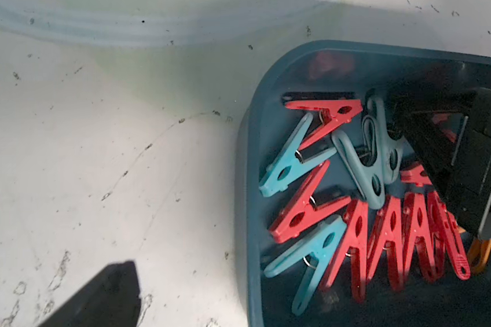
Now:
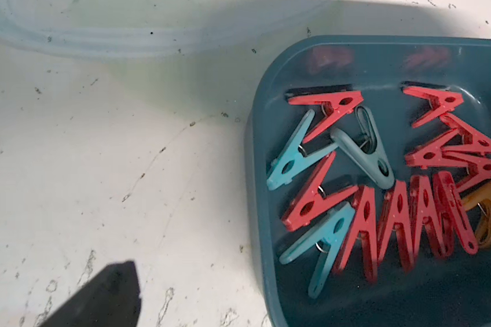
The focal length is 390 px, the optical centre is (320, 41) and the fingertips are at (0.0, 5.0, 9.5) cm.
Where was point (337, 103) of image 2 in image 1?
[336, 111]
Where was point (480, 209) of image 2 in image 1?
[473, 233]
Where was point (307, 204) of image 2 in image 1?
[298, 215]
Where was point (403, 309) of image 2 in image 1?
out of view
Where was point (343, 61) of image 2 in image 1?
[344, 68]
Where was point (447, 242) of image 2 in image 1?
[439, 265]
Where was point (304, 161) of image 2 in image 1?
[299, 168]
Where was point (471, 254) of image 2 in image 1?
[462, 280]
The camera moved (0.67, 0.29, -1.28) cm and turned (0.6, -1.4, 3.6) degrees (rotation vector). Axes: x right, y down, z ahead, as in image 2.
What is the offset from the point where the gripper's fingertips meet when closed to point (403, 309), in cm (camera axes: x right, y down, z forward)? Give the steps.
In image 1: out of view, so can't triangulate
Depth by eye ≈ 25.0 cm
Right of the camera ≈ 5.4 cm
Down from the camera ≈ 16.1 cm
From the fingertips = (right, down, depth) − fingertips = (5.4, 16.1, 25.0) − (0.0, 5.0, 9.5) = (5.4, 11.1, 15.5) cm
Would closing now pinch that exact spot? no
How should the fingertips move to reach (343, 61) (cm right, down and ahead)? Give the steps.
In image 1: (344, 68)
Lens distortion: small
Without the rotation = (344, 68) rotated by (-0.6, 1.4, -3.6) degrees = (355, 70)
Disparity in x = 355 − 343 = 12 px
Pixels from centre = 355 − 320 = 35 px
Depth = (focal length × move right − pixels from centre × move ahead) ÷ disparity = (390 × 0.67 − 35 × (-1.28)) ÷ 12 = (261.3 − (-44.8)) ÷ 12 = 306.1 ÷ 12 = 25.5 cm
Right of the camera = (x − centre x) × depth ÷ focal length = (343 − 320) × 25.5 ÷ 390 = 1.5 cm
Down from the camera = (y − centre y) × depth ÷ focal length = (61 − 41) × 25.5 ÷ 390 = 1.3 cm
From the fingertips = (right, down, depth) − fingertips = (1.5, 1.3, 25.5) − (0.0, 5.0, 9.5) = (1.5, -3.7, 16.0) cm
Would closing now pinch that exact spot? no
